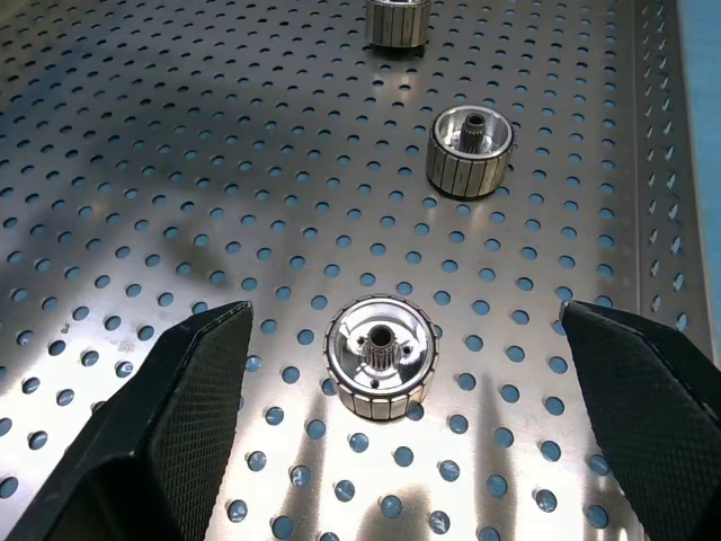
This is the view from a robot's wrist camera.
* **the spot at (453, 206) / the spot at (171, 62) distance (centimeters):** 19.2
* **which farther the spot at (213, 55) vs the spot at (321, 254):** spot at (213, 55)
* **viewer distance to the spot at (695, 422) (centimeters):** 6.1
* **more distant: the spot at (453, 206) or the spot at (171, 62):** spot at (171, 62)
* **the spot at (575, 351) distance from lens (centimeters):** 9.7
